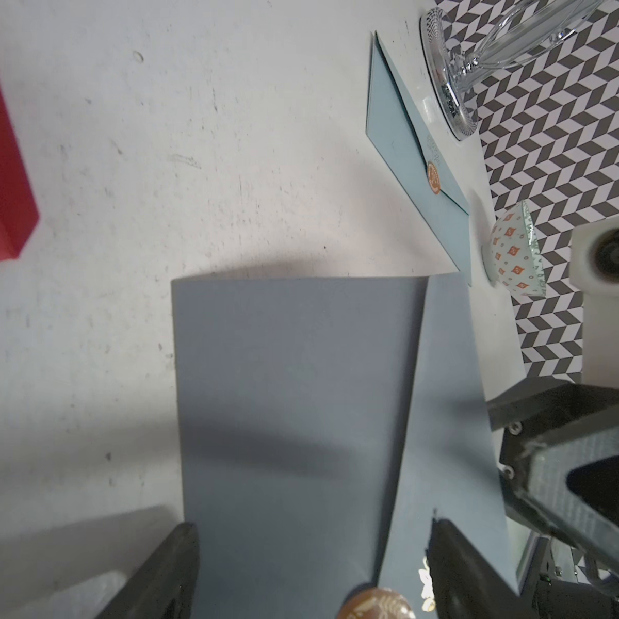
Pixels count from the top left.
Along the line the hand is pointing, how far ahead of the fingertips does the patterned bowl at <513, 259> lie? Answer: 35.3 cm
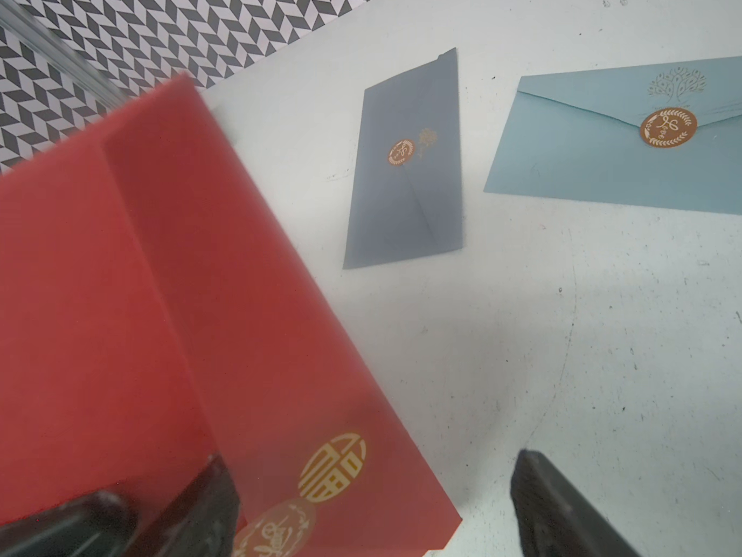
Along the line the hand is pointing, how far ahead of the fingertips does the round brown wax seal at <667, 129> lie? Answer: 18.6 cm
